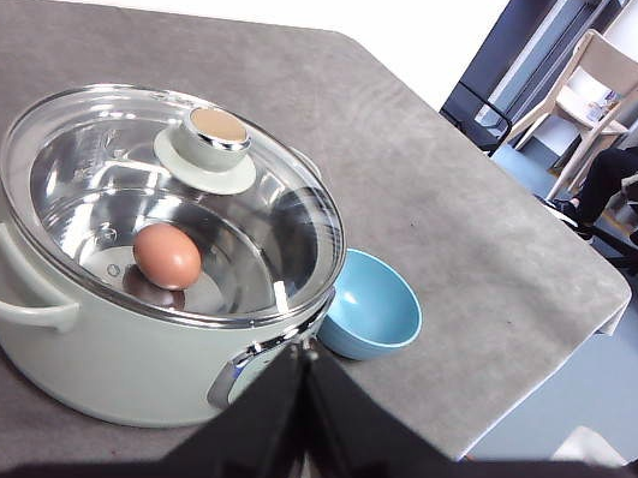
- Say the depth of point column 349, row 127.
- 88.0 centimetres.
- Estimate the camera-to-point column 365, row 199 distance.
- 74.3 centimetres.
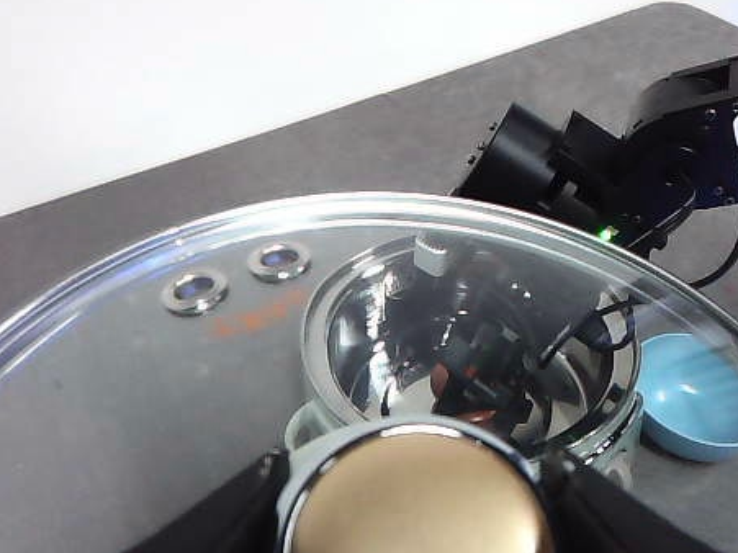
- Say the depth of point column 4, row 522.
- 16.2 centimetres.
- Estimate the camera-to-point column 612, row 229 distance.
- 44.9 centimetres.
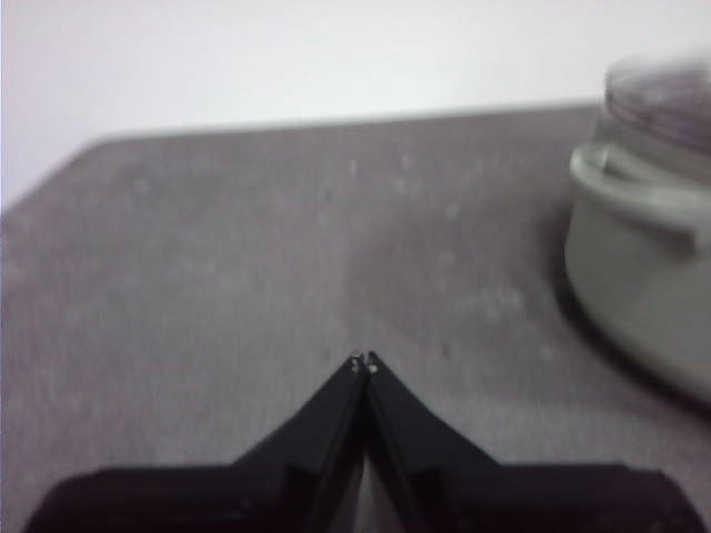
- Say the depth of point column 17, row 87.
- 70.0 centimetres.
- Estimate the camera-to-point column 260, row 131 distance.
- 72.5 centimetres.
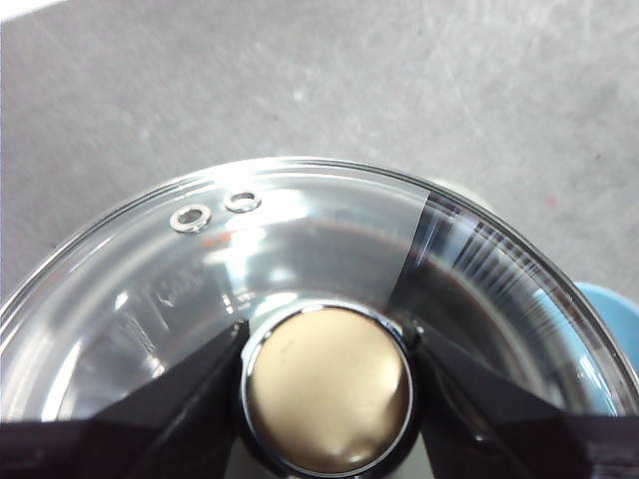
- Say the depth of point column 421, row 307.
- 18.0 centimetres.
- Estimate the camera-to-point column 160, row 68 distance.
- 47.0 centimetres.
